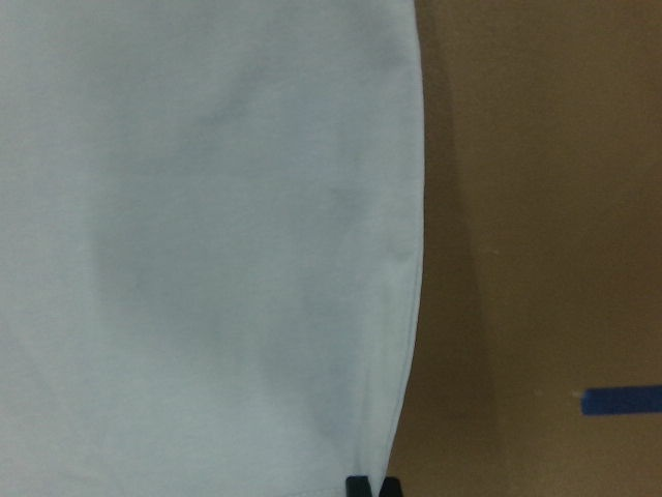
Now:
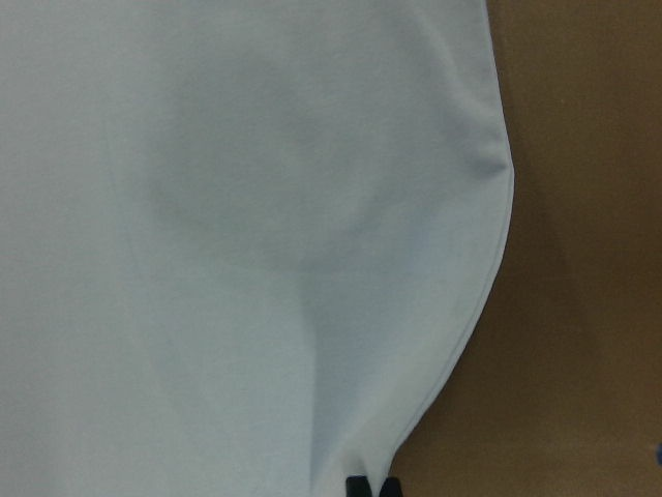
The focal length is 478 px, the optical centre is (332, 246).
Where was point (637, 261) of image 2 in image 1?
[569, 167]
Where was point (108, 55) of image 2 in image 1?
out of view
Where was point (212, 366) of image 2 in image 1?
[30, 302]
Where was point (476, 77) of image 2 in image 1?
out of view
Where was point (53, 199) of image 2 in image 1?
out of view
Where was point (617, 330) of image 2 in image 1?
[541, 253]
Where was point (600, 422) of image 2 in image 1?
[516, 366]
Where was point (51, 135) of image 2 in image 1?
out of view
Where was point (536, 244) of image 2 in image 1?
[448, 144]
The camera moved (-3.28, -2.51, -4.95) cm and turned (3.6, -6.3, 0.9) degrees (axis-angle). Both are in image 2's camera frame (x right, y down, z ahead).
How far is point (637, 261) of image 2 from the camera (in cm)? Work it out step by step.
Same point in image 1: (569, 167)
Lens distortion: small
With the camera's turn undone = (569, 167) rotated by (-3.6, 6.3, -0.9) degrees = (635, 189)
Shift in y = 189 - 261 = -72 px
Pixels from centre = 189 - 246 = -57 px
Depth = (focal length * move down - pixels from centre * move ahead) / shift = (478 * (-2.51) - (-57) * (-4.95)) / (-72) = (-1199.78 - 282.15) / (-72) = -1481.93 / (-72) = 20.6 cm
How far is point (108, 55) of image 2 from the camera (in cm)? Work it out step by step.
Same point in image 1: out of view, so can't triangulate
Depth ~ 24.6 cm
